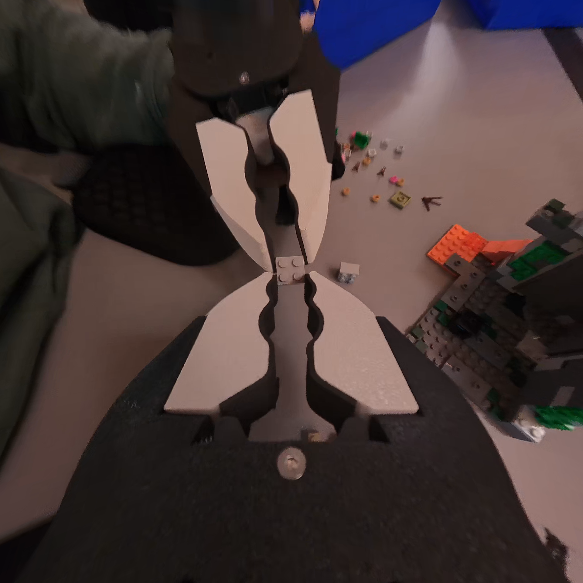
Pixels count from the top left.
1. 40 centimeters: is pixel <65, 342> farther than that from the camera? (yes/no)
no
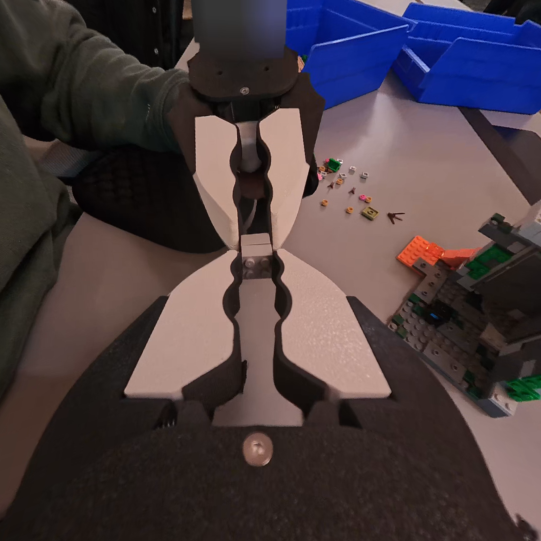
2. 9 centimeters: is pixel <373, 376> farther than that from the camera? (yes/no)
no
